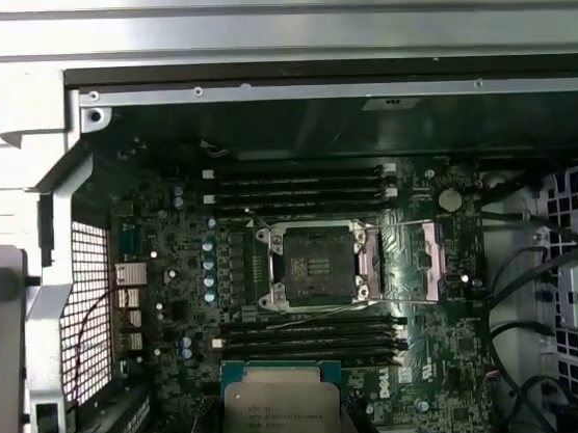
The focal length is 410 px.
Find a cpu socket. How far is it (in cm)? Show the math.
Pixel: (323, 262)
Edges: (269, 268), (378, 263)
Size in the image = √((378 − 269)² + (268 − 263)²) = 109 px
Real size ≈ 9.0 cm
Distance from the camera = focal length × real size ÷ size in the image = 410 × 9.0 ÷ 109 = 33.9 cm
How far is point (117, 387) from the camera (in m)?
0.304
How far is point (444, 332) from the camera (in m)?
0.347
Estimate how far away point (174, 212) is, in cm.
34.5
